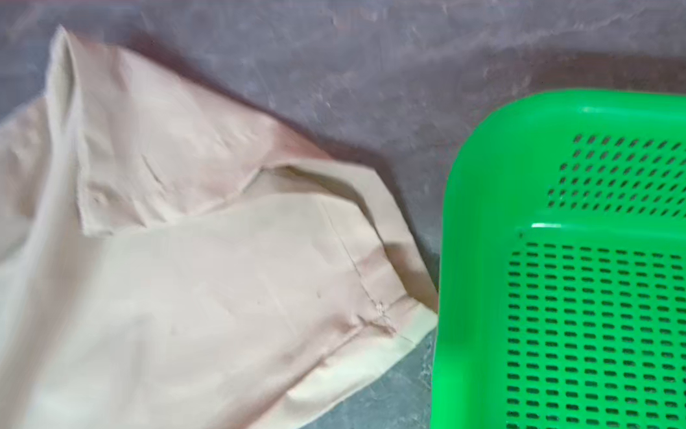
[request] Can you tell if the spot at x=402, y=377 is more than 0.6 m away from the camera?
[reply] No
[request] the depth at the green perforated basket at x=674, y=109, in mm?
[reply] About 193 mm
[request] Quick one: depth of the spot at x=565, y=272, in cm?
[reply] About 26.5 cm
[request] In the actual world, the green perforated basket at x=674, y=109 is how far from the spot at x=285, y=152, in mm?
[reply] About 237 mm
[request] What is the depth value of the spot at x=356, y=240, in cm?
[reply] About 29.4 cm
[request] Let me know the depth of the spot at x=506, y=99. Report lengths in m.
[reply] About 0.316 m
